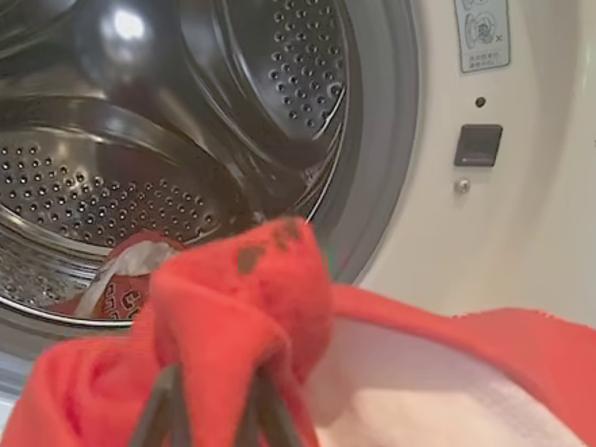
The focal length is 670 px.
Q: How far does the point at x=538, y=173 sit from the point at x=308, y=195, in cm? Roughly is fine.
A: 12 cm
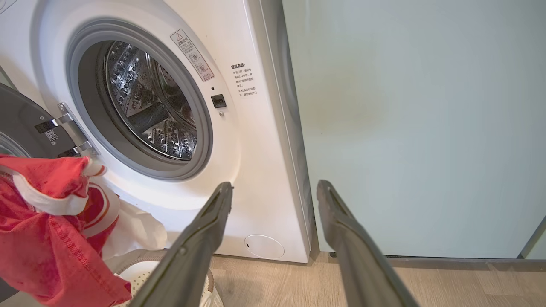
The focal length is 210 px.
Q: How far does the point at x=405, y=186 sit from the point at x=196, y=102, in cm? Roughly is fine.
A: 41 cm
